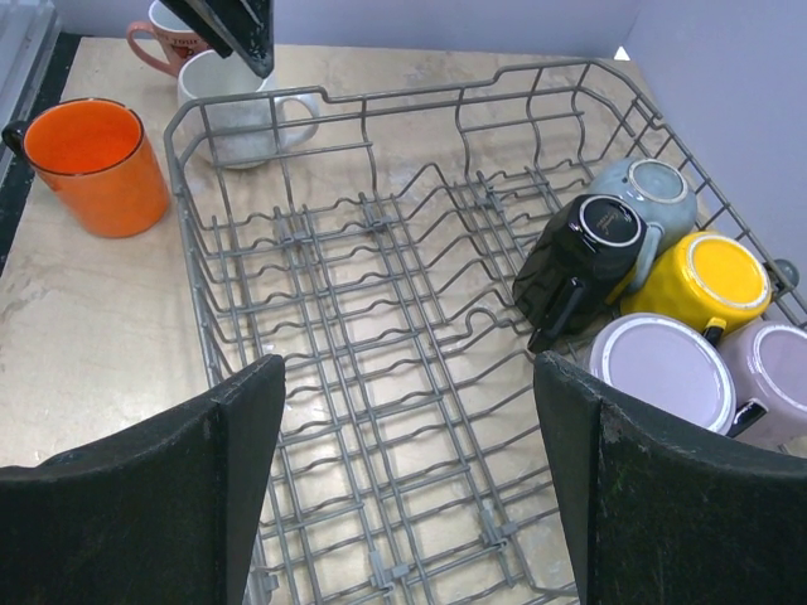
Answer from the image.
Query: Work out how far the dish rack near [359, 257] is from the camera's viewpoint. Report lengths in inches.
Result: 18.2
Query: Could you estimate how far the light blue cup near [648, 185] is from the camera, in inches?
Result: 16.6
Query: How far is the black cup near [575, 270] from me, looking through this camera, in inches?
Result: 14.5
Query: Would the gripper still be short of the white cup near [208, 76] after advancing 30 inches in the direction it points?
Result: no
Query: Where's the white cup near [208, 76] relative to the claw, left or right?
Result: left
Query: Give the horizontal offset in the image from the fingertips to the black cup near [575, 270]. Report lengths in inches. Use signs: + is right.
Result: +4.8
